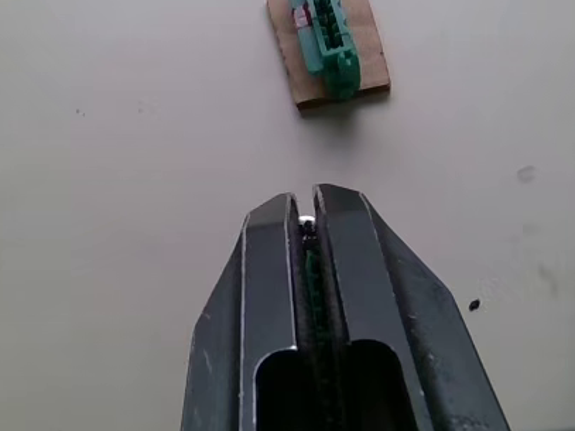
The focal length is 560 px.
### From this vantage point, how far off is the green connector strip at (x=325, y=33)? Use mm.
134 millimetres.

### Estimate how far the green connector strip at (x=325, y=33) lies from point (x=536, y=424) in the physical scene. Use mm.
95 millimetres.

### How far does the camera sit from point (x=553, y=212)? Use mm.
124 millimetres.

### Can you tell if point (x=506, y=190) is more than 200 millimetres away from the camera? True or false?
False.

### Which is farther from the spot the photo was taken from, point (x=536, y=424) or point (x=229, y=105)?
Point (x=229, y=105).

### please estimate depth for point (x=431, y=93)
Use mm.
138 millimetres.

### Now find how far point (x=536, y=205) is from point (x=338, y=123). Use mm.
49 millimetres.

